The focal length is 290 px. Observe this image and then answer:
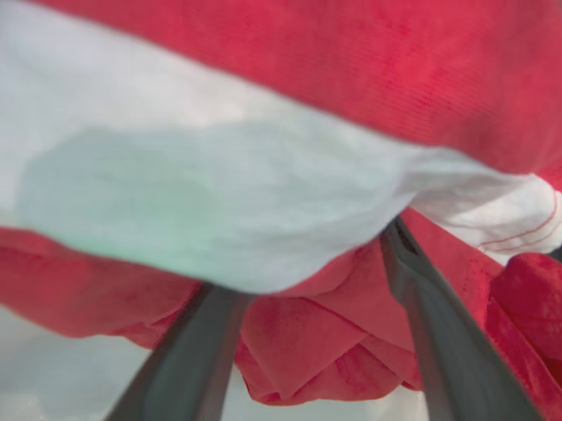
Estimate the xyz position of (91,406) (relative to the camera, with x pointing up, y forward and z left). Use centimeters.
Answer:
(-10.2, 15.6, 9.7)

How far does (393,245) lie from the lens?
0.082 m

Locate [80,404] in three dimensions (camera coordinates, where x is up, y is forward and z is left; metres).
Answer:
(-0.099, 0.154, 0.102)

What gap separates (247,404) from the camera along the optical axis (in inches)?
6.81

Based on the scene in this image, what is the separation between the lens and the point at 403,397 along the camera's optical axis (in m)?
0.172

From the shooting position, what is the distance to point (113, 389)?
160mm

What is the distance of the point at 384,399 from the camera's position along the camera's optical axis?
0.174 meters

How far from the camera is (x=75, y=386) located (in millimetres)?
154

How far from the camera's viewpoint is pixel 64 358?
151 millimetres

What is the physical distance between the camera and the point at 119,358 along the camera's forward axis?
16.3 centimetres

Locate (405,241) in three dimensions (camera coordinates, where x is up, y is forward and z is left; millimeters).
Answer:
(-10, 83, -38)

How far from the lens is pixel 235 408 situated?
0.172 metres
